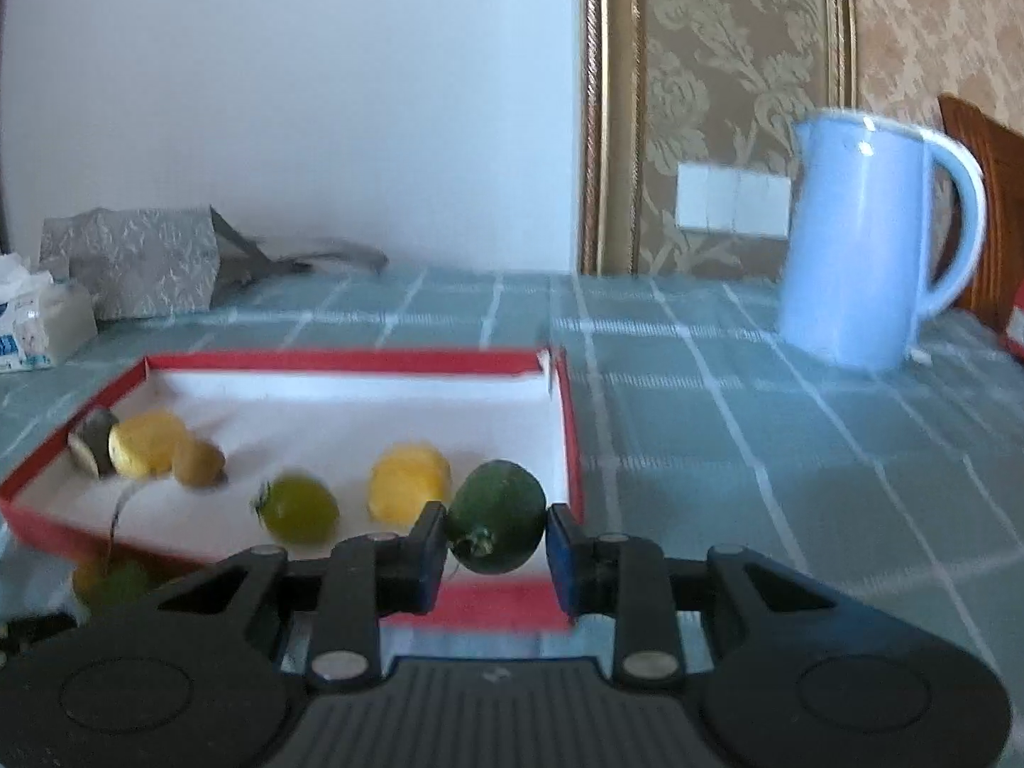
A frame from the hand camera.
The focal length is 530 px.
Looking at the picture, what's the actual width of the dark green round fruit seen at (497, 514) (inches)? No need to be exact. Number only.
1
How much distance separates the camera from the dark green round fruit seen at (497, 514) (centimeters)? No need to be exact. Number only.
13
